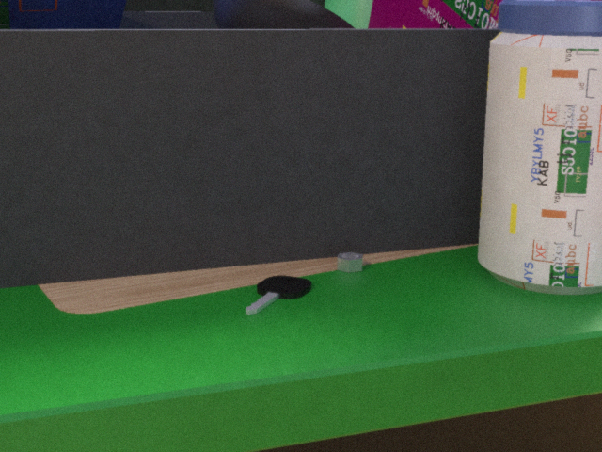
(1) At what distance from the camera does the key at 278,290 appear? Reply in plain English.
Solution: Along the camera's viewing axis, the key at 278,290 is 403 mm out.
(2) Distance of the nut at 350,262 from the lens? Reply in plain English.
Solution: The camera's distance to the nut at 350,262 comes out to 435 mm.
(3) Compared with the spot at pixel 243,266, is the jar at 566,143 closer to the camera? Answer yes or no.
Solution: Yes.
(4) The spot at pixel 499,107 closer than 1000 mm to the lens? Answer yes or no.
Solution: Yes.
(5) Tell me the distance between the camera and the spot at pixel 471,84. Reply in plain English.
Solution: Looking through the camera, the spot at pixel 471,84 is about 461 mm away.
